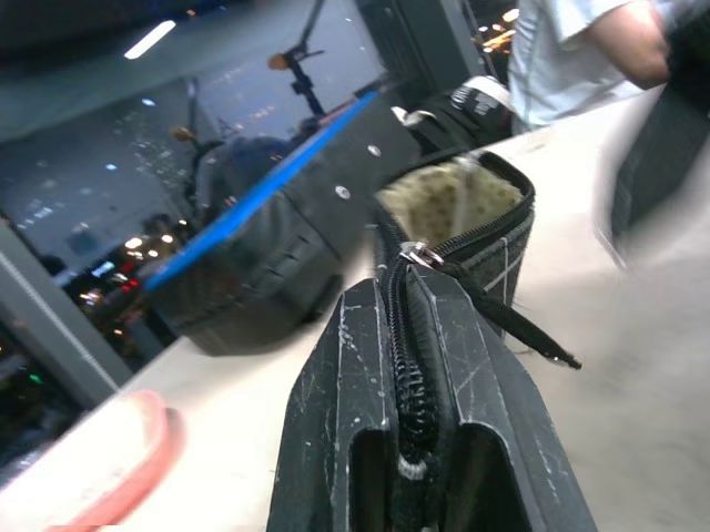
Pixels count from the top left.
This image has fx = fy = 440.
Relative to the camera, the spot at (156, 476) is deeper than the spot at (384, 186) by 0.116 meters.
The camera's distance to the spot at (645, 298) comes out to 0.223 meters.
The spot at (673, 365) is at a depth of 0.182 meters.
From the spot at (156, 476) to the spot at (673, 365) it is 0.320 meters.
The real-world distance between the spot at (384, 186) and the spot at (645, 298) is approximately 0.149 meters.
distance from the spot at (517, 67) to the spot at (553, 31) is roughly 0.105 meters
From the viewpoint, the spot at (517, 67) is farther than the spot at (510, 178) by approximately 0.724 meters.
